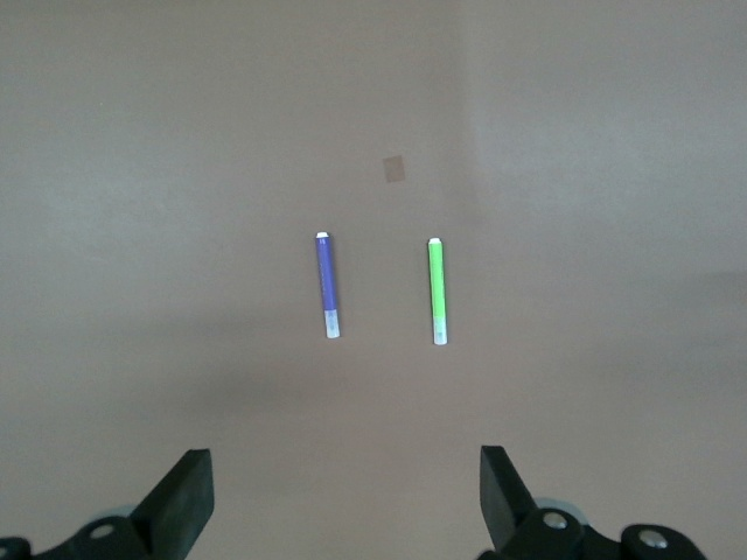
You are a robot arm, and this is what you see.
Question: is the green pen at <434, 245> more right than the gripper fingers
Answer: yep

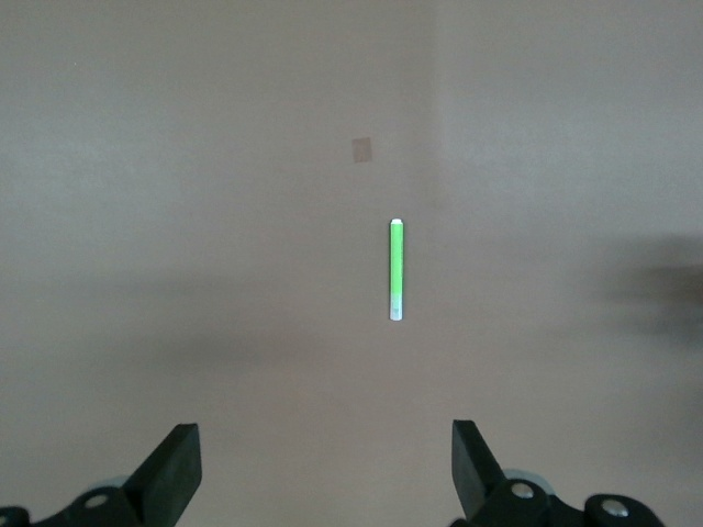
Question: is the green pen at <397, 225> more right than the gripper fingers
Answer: yep

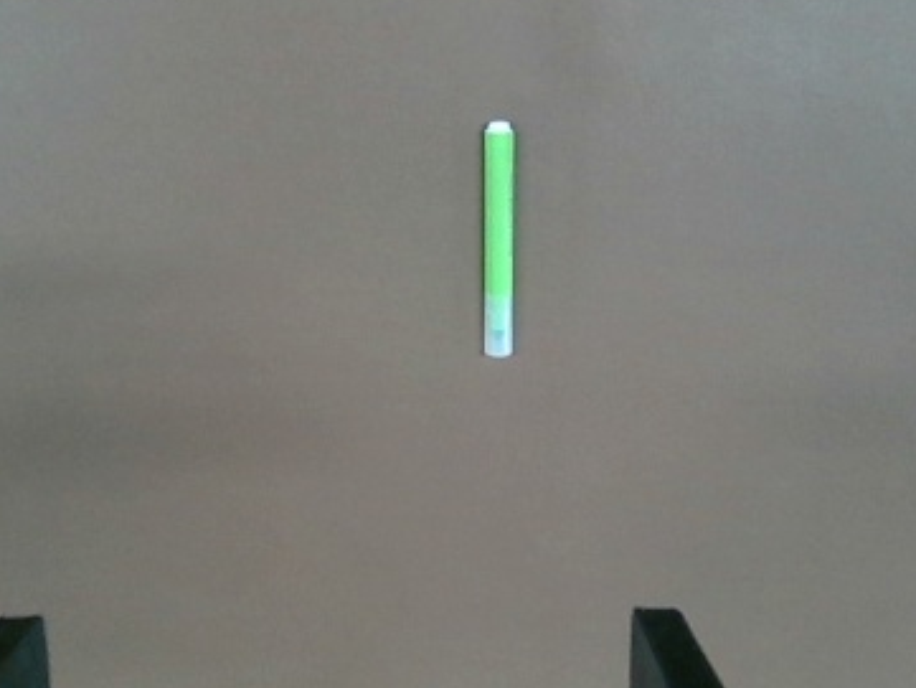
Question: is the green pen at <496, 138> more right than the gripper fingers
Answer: yep

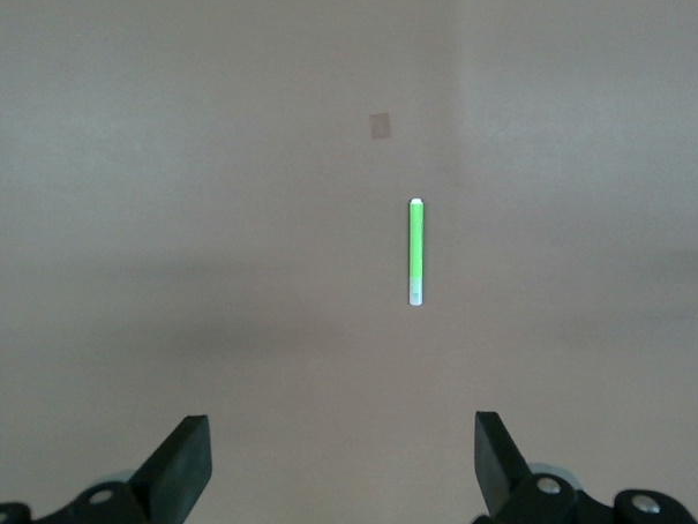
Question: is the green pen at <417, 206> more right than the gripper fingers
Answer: yep

